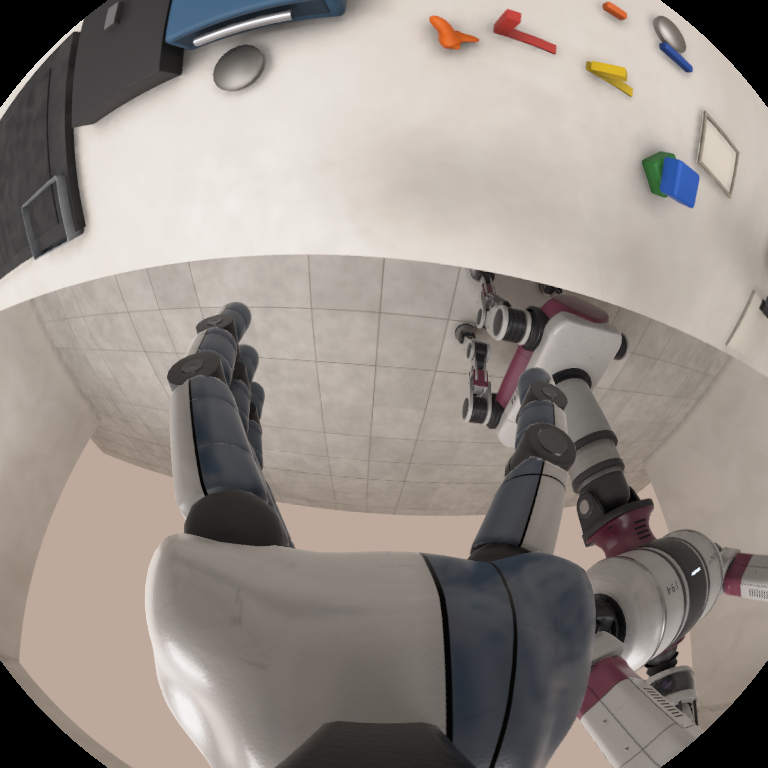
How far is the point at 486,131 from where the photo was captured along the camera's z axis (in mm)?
195

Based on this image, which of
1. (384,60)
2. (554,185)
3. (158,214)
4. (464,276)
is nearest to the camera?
(384,60)

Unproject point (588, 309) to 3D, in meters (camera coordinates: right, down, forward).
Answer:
(0.552, -0.201, 0.614)

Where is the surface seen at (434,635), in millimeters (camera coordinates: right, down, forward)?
(5, 27, 22)

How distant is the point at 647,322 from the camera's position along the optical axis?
108.7 cm

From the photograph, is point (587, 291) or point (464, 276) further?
point (464, 276)

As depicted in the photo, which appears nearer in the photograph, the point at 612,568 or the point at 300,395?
the point at 612,568

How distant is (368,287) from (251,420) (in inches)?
42.52

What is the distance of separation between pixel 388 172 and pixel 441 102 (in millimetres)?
98

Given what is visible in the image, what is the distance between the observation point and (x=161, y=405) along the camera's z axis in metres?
1.74

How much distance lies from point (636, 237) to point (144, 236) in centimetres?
67.7

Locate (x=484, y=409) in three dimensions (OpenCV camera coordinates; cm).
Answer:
(32.4, 8.2, 87.9)

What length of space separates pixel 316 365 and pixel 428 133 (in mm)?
1285

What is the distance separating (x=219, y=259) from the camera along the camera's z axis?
1015 mm

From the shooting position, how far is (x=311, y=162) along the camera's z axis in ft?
0.75

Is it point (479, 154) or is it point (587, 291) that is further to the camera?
point (587, 291)

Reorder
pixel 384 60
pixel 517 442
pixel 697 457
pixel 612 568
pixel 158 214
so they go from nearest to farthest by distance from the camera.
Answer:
pixel 517 442 < pixel 384 60 < pixel 158 214 < pixel 612 568 < pixel 697 457

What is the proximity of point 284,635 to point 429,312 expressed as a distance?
4.043 ft

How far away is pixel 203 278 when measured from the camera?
1072 mm

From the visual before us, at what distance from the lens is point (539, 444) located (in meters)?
0.09

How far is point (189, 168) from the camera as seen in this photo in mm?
212

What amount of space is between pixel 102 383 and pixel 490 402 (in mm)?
2884

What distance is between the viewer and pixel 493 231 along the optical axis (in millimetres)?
273
